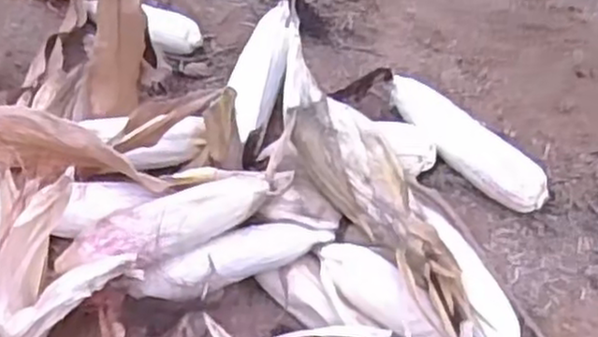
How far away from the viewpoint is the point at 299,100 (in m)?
0.76

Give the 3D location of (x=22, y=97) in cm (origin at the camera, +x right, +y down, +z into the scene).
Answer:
(-33.6, -8.6, 89.6)

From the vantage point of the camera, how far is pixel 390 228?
2.298 ft

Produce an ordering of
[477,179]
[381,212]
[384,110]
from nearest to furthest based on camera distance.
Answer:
[381,212] < [477,179] < [384,110]

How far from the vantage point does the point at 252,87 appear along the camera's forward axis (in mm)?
891

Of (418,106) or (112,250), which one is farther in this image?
(418,106)

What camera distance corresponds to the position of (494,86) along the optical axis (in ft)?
2.80

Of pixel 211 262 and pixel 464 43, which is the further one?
pixel 464 43

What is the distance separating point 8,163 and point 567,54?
0.62 m

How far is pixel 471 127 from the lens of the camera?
0.81m

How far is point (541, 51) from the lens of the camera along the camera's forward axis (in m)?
0.85

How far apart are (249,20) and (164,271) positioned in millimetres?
393

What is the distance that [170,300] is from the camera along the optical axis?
725mm

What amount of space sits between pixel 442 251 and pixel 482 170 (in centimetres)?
12.4

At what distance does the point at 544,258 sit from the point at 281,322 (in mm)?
278

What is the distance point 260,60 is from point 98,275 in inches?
13.31

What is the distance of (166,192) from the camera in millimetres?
734

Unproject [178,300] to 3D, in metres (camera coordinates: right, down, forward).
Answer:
(-0.118, 0.129, 0.727)

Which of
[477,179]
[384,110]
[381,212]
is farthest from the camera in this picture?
[384,110]

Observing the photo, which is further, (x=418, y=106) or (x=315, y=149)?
(x=418, y=106)

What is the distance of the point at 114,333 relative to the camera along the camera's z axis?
695 millimetres

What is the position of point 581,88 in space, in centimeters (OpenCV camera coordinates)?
(30.9, -8.8, 81.1)

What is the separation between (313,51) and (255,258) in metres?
0.32
